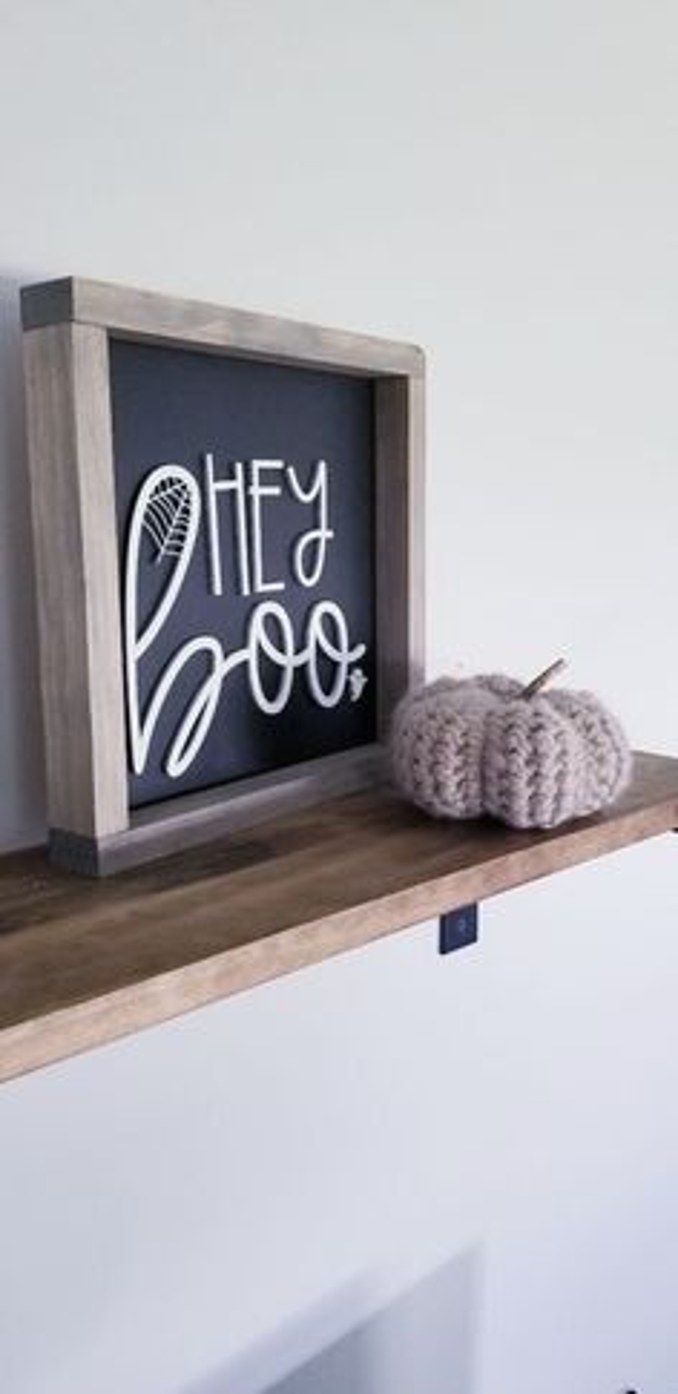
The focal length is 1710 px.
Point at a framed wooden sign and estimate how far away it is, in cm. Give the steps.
Location: (214, 561)
Endpoints: (202, 837), (219, 308)
Apparent size = √((219 - 202)² + (837 - 308)²) = 529 px
True size ≈ 28.5 cm
Depth = focal length · true size / apparent size = 1710 · 28.5 / 529 = 92.1 cm
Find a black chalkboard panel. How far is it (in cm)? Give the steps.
Location: (242, 564)
Endpoints: (231, 357), (248, 771)
Apparent size = √((248 - 231)² + (771 - 357)²) = 414 px
True size ≈ 22.8 cm
Depth = focal length · true size / apparent size = 1710 · 22.8 / 414 = 94.2 cm
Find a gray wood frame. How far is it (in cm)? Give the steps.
Location: (96, 556)
Endpoints: (153, 855), (205, 308)
Apparent size = √((205 - 153)² + (855 - 308)²) = 549 px
True size ≈ 27.2 cm
Depth = focal length · true size / apparent size = 1710 · 27.2 / 549 = 84.7 cm
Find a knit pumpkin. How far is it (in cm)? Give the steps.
Location: (507, 751)
Endpoints: (392, 740), (630, 763)
Apparent size = √((630 - 392)² + (763 - 740)²) = 239 px
True size ≈ 13.4 cm
Depth = focal length · true size / apparent size = 1710 · 13.4 / 239 = 95.9 cm
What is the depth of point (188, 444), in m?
0.909
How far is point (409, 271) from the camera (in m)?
1.109
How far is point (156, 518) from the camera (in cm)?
89.1
